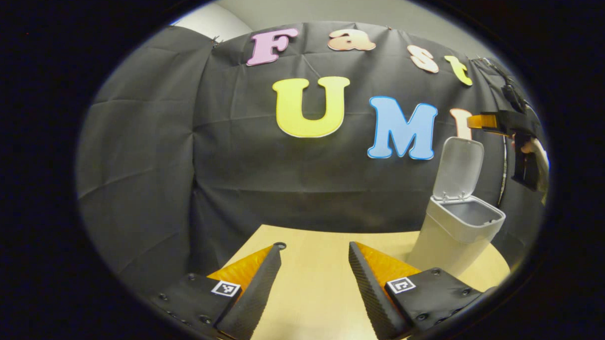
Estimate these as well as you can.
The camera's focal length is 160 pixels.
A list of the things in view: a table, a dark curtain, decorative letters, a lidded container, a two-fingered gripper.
Check if the spot at x=263, y=276 is closer to camera than the worktop seen at x=312, y=292.
Answer:
yes
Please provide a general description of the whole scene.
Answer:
The wide-angle view shows an open two-fingered gripper with black and orange fingers above a light wooden table. A pale grey bin with its lid raised stands on the right side of the table. Behind it hangs a dark fabric backdrop decorated with large colourful letters, and part of another black and orange device is visible at the right edge.
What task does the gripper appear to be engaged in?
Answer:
The gripper is held open and empty over a table, possibly in preparation for a task involving the container with the raised lid.
What's the range from the camera to the spot at x=351, y=161? In mm, please. Number only.
Answer:
601
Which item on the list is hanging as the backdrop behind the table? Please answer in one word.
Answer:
Curtain
